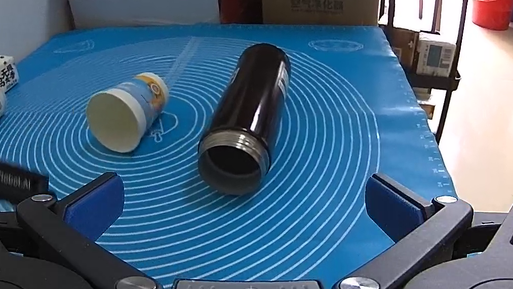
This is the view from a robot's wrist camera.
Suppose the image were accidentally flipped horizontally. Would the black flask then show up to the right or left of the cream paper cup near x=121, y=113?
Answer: Left.
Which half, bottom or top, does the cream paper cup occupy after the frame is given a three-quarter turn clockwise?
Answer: Bottom.
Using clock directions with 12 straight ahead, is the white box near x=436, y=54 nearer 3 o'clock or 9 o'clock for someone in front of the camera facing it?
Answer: 9 o'clock.
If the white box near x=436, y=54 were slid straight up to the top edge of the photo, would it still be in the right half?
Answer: Yes.
